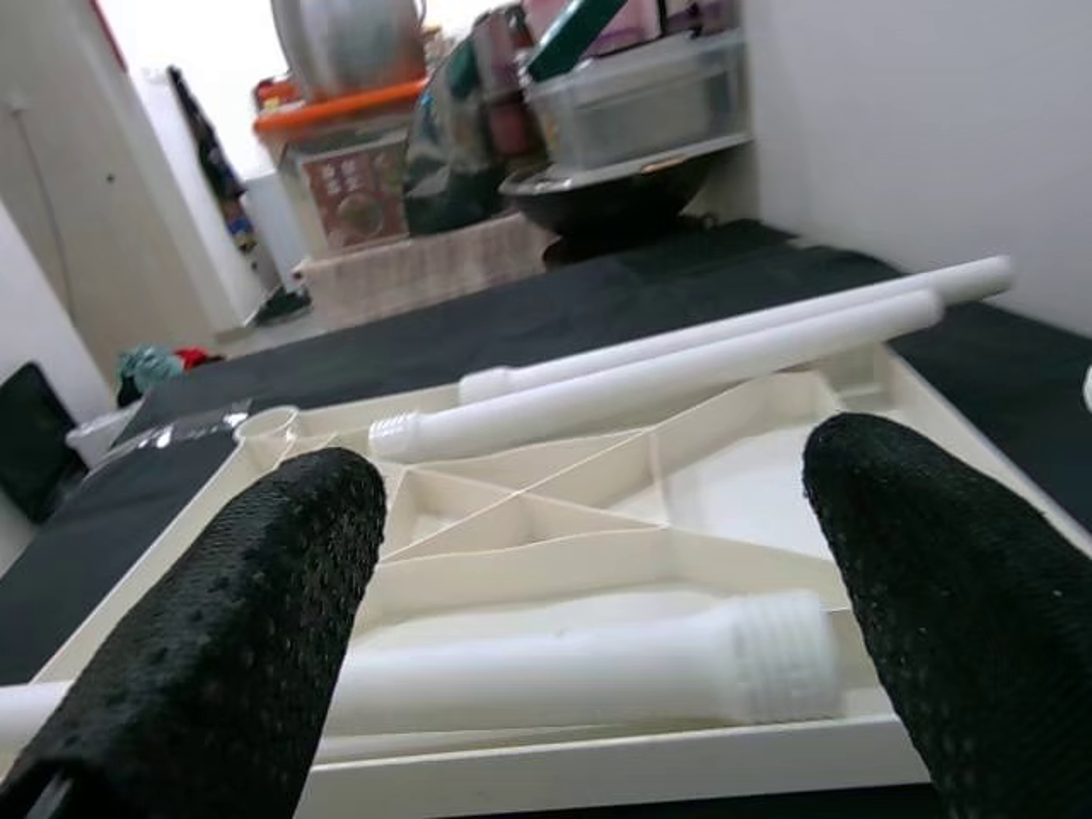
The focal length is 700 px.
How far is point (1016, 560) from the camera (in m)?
0.064
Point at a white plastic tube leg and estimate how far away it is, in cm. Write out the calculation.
Location: (517, 418)
Endpoints: (372, 451), (942, 314)
Span in pixels = √((942 - 372)² + (451 - 314)²) = 586 px
Actual span ≈ 36.9 cm
Depth = focal length · actual span / span in pixels = 700 · 36.9 / 586 = 44.1 cm
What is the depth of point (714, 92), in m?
0.929
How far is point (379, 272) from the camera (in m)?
1.256
